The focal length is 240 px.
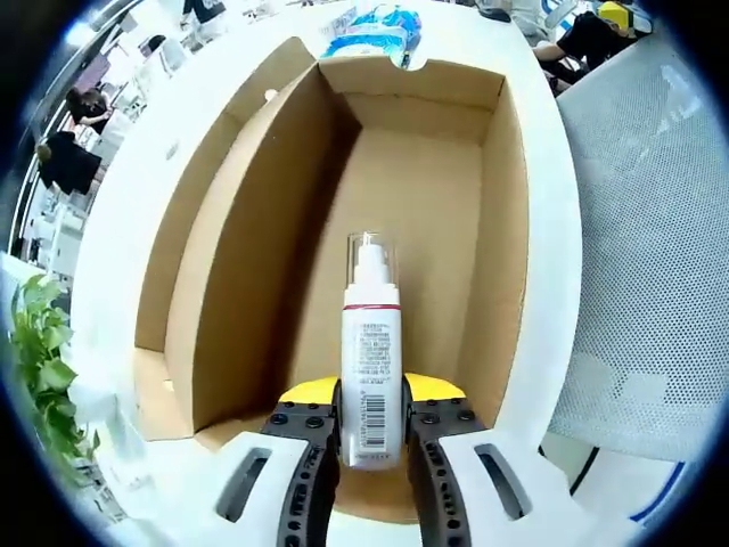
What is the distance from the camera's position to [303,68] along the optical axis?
0.148 metres

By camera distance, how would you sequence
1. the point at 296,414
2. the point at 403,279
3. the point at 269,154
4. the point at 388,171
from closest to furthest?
the point at 296,414, the point at 269,154, the point at 403,279, the point at 388,171

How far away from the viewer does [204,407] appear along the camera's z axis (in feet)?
0.344

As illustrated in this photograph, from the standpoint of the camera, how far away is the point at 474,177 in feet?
0.657

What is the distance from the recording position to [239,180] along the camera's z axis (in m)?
0.121

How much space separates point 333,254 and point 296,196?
0.187 ft

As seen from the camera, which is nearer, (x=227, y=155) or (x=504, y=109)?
(x=504, y=109)

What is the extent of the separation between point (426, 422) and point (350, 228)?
0.534ft

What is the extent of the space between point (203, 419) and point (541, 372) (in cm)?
26.1

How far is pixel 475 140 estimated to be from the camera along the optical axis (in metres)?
0.196

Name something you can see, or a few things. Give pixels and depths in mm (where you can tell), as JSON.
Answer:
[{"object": "white pump bottle", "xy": [370, 362], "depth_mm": 99}, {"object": "open cardboard shoe box", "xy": [507, 205], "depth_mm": 123}, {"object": "mesh chair", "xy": [655, 228]}]

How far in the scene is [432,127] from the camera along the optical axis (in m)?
0.196

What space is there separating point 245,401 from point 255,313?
7.2cm

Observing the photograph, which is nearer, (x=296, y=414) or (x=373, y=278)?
(x=296, y=414)

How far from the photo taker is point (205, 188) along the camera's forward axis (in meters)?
0.216

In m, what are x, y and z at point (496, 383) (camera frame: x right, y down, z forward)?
(0.056, 0.052, 0.091)

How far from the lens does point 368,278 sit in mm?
114

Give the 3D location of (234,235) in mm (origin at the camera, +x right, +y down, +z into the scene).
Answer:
(-82, -20, 124)
